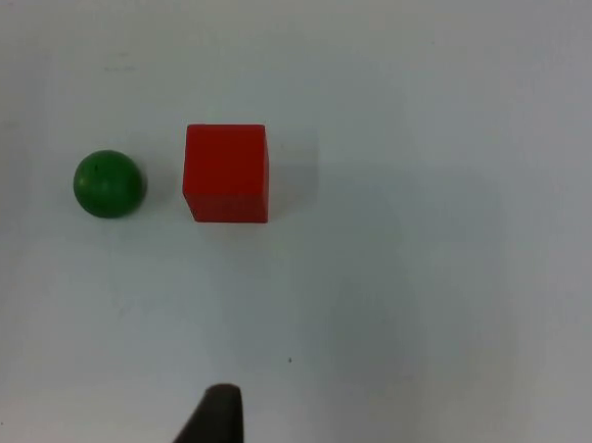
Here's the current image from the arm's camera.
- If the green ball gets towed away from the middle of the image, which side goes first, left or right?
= left
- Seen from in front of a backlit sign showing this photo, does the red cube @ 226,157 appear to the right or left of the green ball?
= right
